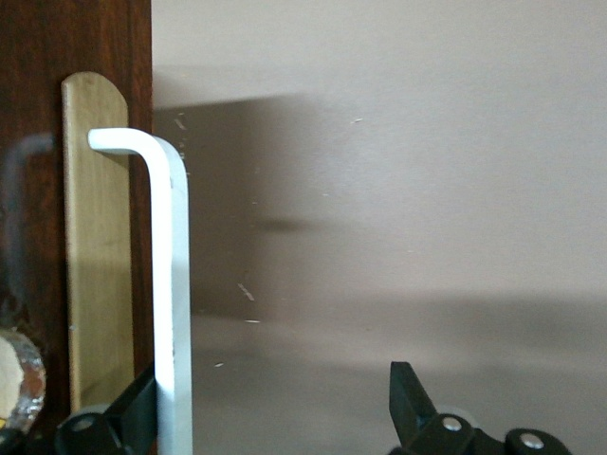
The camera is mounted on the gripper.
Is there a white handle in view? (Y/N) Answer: Y
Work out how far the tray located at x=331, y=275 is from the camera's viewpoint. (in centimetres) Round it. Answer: I don't see any tray in this image.
